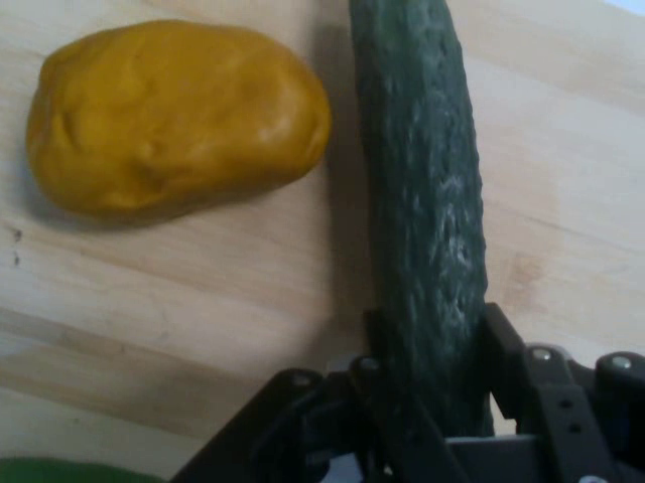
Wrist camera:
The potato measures 5.4 centimetres across.
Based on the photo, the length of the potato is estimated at 8.9 centimetres.
